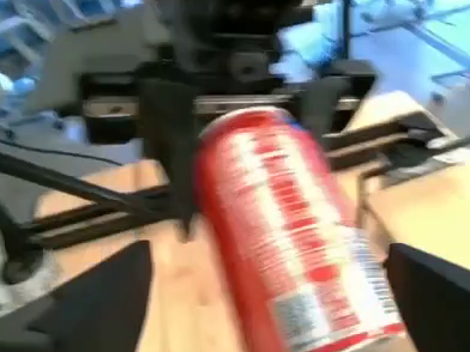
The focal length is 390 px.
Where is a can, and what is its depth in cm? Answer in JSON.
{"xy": [289, 256], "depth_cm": 14.9}
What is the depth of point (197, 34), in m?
0.22
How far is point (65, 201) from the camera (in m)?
0.72
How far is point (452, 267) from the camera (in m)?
0.09
